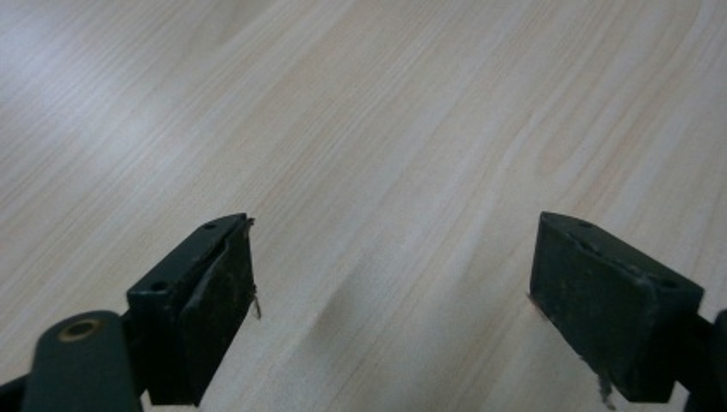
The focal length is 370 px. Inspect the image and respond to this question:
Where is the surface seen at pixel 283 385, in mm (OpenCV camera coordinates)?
(-25, 57, 118)

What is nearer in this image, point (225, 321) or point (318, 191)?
point (225, 321)

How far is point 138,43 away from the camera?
218 millimetres

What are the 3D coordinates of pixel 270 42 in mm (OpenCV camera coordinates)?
(-49, -86, 194)

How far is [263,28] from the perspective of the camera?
20.0cm

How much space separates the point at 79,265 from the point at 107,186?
0.04m

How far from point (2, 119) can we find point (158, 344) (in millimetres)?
240

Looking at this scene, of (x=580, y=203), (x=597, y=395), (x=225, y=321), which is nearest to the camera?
(x=225, y=321)

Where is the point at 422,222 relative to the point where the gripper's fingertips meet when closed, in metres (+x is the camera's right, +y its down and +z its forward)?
(0.011, -0.002, 0.019)

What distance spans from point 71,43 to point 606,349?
311 mm

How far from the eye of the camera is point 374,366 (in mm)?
115

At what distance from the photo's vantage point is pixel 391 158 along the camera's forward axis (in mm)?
147

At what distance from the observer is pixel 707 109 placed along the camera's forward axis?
0.13 m

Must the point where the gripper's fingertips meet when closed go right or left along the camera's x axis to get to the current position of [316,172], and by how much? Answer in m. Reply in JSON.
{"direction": "left", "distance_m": 0.029}

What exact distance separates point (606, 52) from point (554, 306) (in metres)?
0.12

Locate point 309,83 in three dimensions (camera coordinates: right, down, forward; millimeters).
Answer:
(-25, -58, 175)

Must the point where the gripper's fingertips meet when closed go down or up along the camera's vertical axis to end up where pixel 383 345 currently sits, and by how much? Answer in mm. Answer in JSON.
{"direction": "down", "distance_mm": 37}

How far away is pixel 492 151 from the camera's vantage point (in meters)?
0.14

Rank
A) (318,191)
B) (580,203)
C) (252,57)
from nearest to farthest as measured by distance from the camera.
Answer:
(580,203) < (318,191) < (252,57)

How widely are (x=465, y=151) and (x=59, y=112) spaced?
0.719 feet

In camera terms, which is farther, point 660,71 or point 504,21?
point 504,21

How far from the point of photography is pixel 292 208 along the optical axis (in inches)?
5.76

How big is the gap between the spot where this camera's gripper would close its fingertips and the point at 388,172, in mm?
37

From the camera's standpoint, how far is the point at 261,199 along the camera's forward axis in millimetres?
151

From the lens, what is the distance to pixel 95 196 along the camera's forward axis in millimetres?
171

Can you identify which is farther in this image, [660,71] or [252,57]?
[252,57]

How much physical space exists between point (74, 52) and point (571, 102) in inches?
10.95
